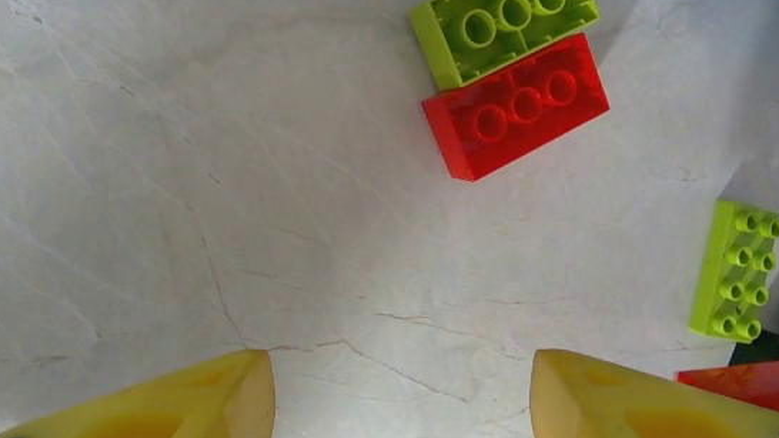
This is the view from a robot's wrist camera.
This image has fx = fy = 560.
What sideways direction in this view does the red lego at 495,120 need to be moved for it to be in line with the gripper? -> left
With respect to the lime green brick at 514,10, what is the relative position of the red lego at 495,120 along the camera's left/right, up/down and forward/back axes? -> left: 0.3 inches, down: 1.6 inches, back: 0.1 inches
